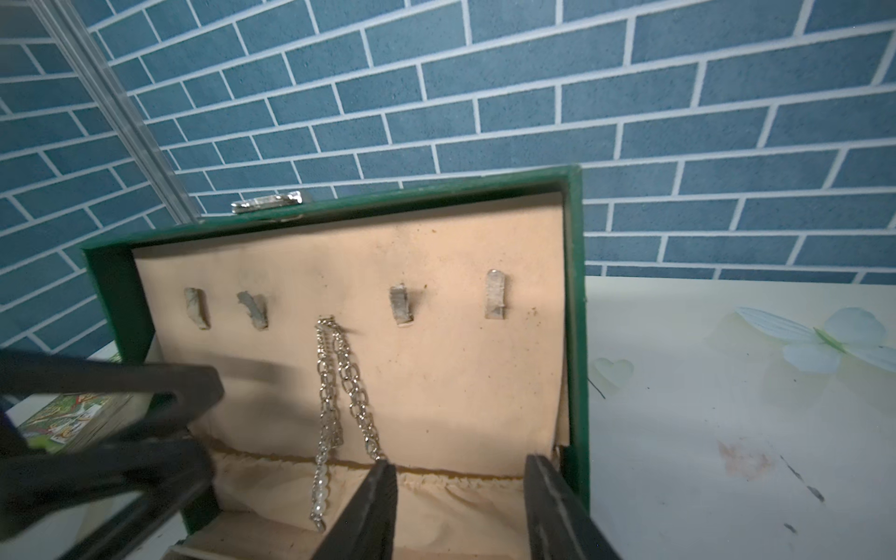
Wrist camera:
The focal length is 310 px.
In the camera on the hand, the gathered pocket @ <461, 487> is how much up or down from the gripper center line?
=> down by 55 millimetres
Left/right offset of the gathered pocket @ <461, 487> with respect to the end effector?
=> right by 3 millimetres
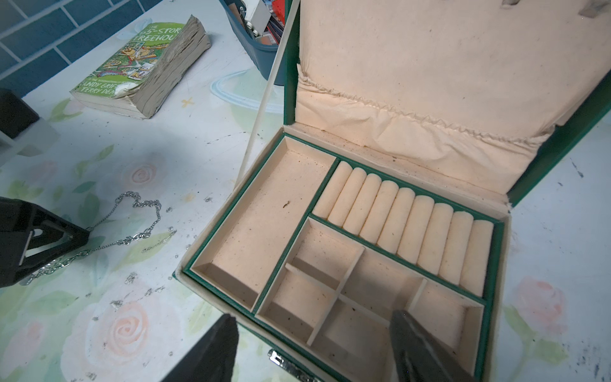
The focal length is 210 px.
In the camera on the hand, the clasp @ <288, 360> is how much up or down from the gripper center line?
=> down by 79 millimetres
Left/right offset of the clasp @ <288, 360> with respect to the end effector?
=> left by 16 millimetres
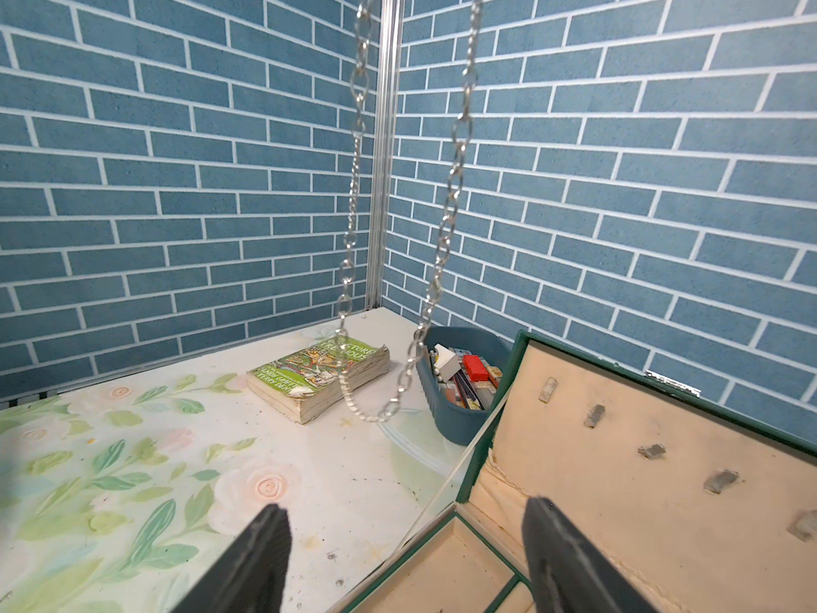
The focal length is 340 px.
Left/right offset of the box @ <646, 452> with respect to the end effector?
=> right by 184 millimetres
